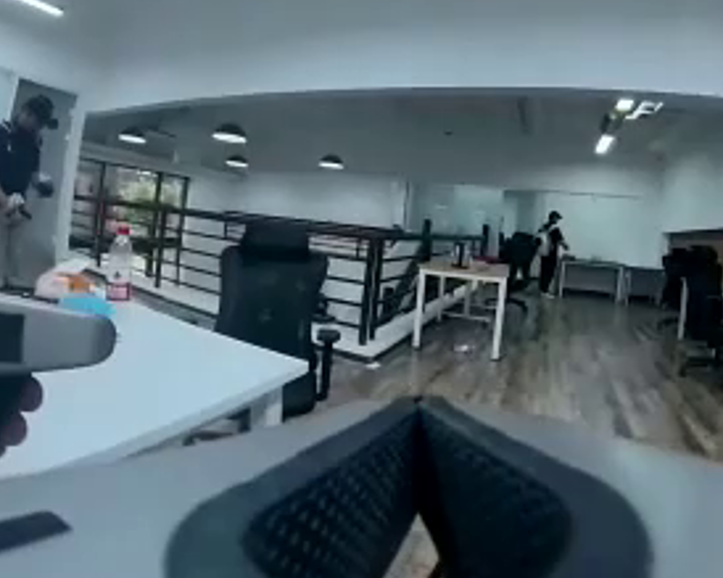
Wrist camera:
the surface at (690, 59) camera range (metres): 1.9
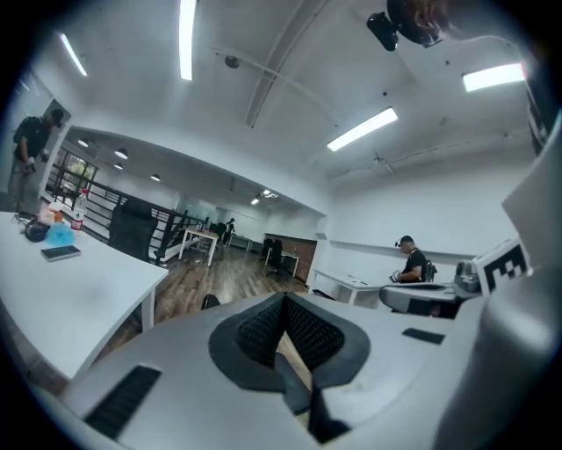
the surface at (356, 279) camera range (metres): 2.5
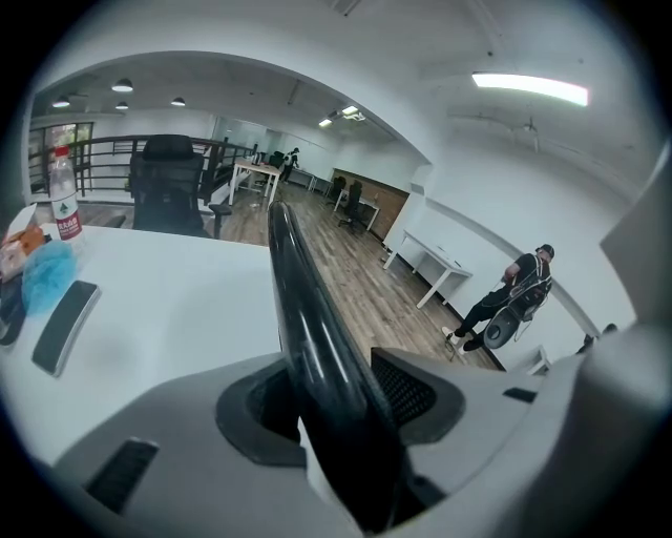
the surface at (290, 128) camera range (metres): 4.7
